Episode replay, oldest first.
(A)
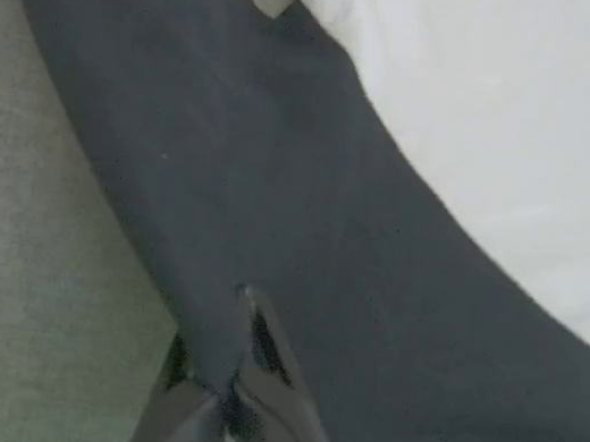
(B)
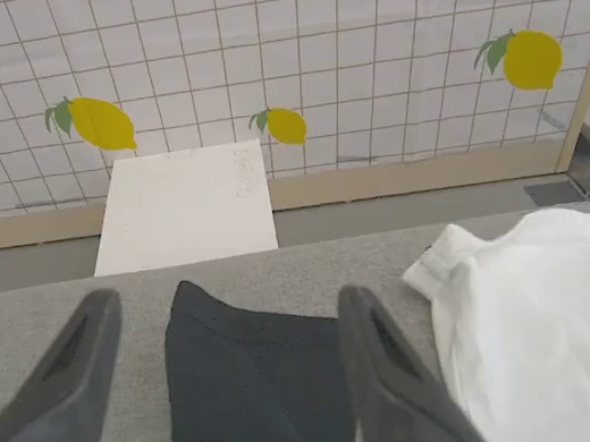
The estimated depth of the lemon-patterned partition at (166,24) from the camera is 27.8 inches.
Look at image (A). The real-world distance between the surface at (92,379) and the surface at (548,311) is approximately 6.5 inches.
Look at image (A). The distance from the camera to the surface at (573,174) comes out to 9.9 inches.
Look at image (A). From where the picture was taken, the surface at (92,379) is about 5.3 inches away.
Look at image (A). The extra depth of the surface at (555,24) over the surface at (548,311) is 2.8 inches.
